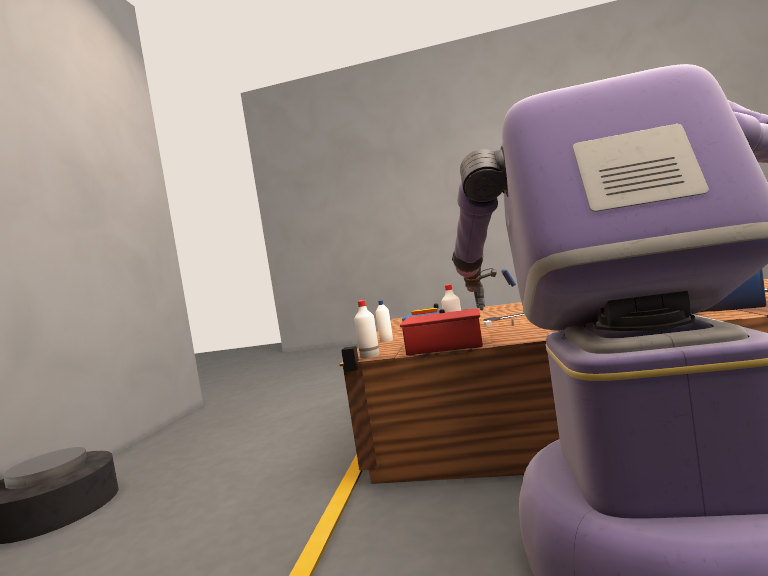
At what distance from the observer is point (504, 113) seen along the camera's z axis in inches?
154.20

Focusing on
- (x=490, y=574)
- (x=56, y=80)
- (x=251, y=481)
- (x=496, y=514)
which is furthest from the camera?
(x=56, y=80)

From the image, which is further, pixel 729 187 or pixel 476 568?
pixel 476 568

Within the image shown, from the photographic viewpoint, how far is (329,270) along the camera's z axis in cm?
431.1

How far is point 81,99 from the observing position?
221.4cm

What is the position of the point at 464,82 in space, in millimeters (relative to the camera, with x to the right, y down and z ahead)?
(720, -1837, 3960)

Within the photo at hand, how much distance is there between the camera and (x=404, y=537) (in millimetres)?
1125

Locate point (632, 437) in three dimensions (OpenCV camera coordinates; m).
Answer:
(0.416, 0.250, 0.741)

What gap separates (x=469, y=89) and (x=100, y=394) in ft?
11.864

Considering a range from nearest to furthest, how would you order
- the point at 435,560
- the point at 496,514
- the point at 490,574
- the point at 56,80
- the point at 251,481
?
the point at 490,574 < the point at 435,560 < the point at 496,514 < the point at 251,481 < the point at 56,80

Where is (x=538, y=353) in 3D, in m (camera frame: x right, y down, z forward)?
(0.457, 0.194, 1.309)

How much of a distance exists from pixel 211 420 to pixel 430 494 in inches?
61.90

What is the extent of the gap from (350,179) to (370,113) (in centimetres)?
63.2

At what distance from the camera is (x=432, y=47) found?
13.086ft

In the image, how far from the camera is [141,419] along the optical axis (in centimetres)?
230.1

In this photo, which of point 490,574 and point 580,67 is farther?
point 580,67

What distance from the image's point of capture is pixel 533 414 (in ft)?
4.345

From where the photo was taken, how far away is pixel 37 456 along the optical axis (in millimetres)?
1665

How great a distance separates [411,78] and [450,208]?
1.236 metres

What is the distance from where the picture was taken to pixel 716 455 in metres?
0.719

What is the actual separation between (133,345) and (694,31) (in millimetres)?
4702

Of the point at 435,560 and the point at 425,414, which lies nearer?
the point at 435,560

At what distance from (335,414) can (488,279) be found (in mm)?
2299
